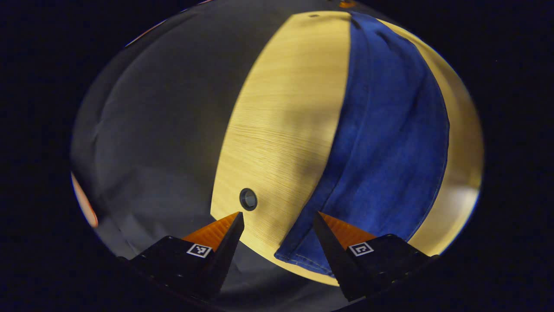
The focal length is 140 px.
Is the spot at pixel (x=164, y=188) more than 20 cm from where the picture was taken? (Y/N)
Y
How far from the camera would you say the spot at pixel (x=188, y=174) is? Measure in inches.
roughly 12.4 in
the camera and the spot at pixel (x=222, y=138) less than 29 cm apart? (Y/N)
N
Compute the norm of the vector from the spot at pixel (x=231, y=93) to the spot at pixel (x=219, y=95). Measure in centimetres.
roughly 4.5 cm
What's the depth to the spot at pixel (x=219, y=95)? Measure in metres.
roughly 0.323 m
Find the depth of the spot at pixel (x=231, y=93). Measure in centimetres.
roughly 35.4 cm
